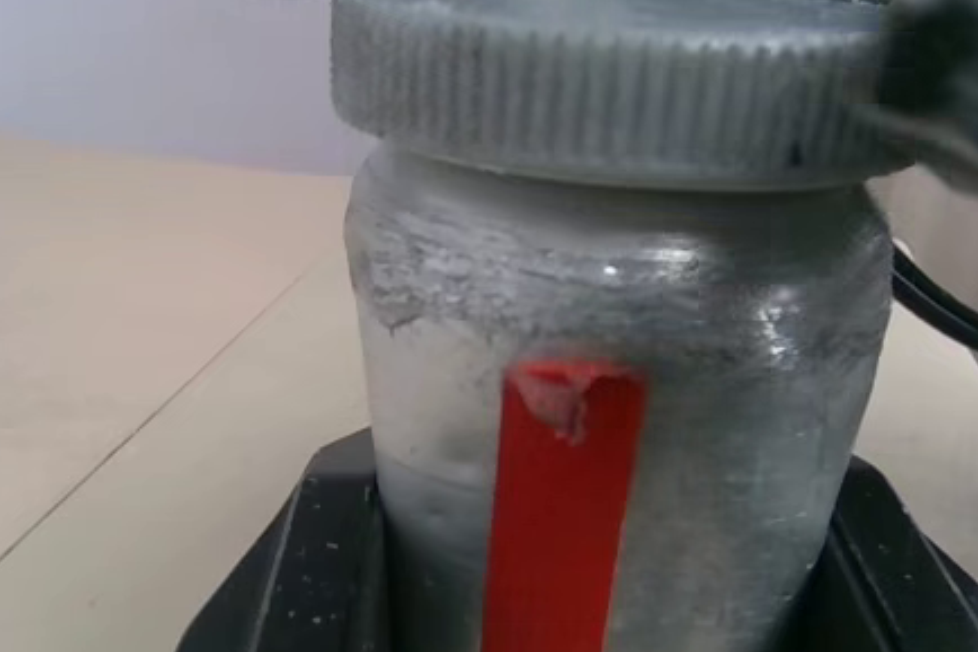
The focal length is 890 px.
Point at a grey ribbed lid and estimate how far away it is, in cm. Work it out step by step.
Position in the image: (596, 80)
Edge pixels: (332, 63), (845, 100)
Size in the image = sqrt((845 - 332)^2 + (100 - 63)^2) = 514 px
Real size ≈ 3.3 cm
Distance = focal length * real size / size in the image = 890 * 3.3 / 514 = 5.7 cm
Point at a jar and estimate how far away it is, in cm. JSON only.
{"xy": [663, 441], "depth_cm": 5.9}
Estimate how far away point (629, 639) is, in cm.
6.7
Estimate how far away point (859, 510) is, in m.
0.074
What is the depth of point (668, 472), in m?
0.060
